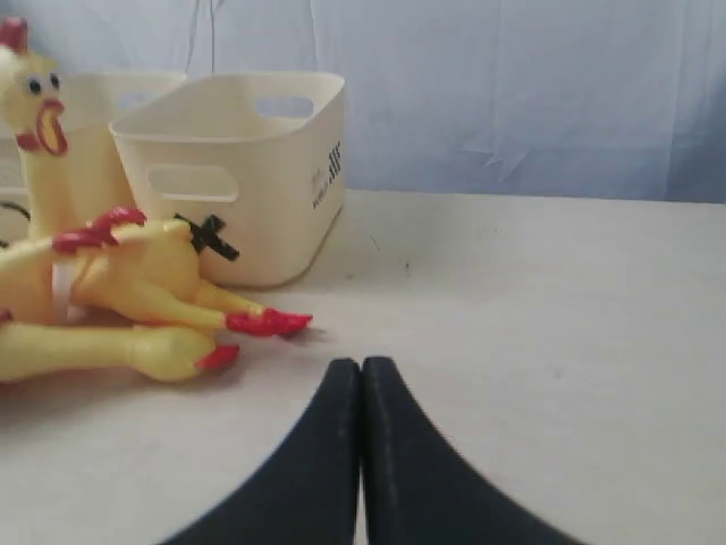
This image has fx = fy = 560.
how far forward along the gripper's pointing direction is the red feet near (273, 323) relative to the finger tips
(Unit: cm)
about 29.1 centimetres
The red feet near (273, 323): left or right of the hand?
left
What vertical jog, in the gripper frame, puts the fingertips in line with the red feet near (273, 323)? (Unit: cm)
13.6 centimetres down
